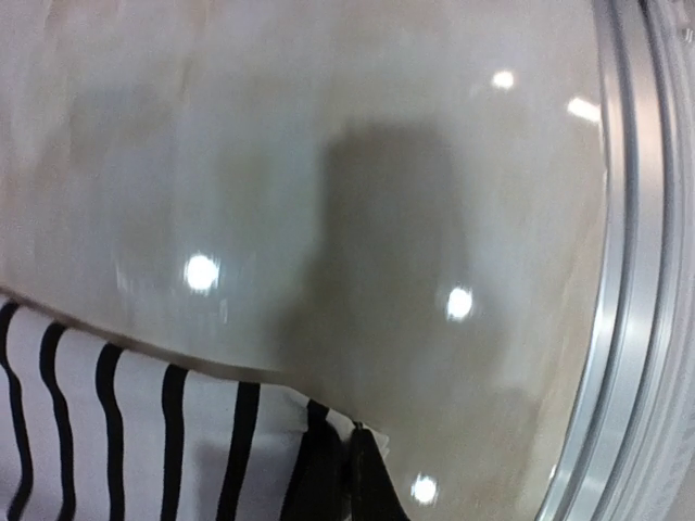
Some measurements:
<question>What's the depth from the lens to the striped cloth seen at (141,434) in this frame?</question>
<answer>around 8.7 cm</answer>
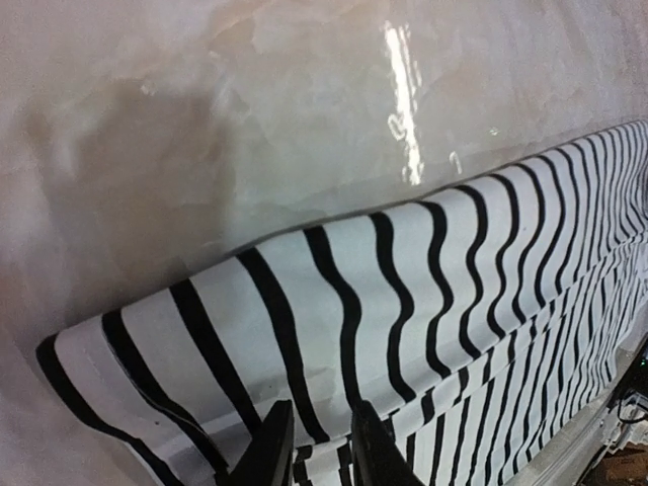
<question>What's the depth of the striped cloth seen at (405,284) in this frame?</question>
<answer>around 10.6 cm</answer>
